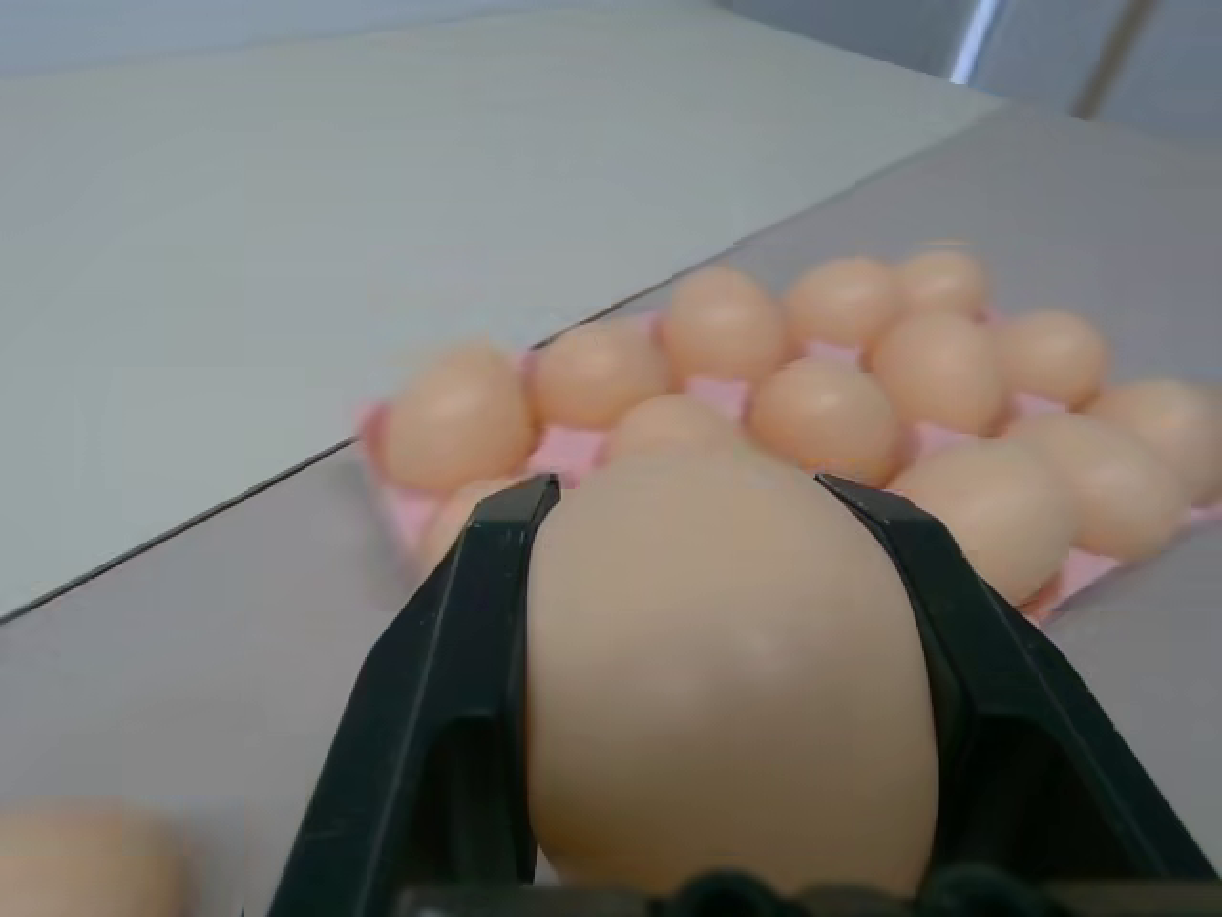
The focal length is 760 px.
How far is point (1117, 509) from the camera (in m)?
0.182
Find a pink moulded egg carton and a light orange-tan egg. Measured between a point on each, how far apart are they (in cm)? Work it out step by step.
Pink moulded egg carton: at (566, 449), depth ≈ 18.9 cm
Light orange-tan egg: at (461, 425), depth ≈ 18.3 cm
Gap in the image plane ≈ 2.6 cm
Depth gap = 18.9 - 18.3 = 0.6 cm
Total distance = √(gap in the image plane² + depth gap²) = √(2.6² + 0.6²) = 2.7 cm
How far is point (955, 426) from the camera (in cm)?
21.1
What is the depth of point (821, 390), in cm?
19.4
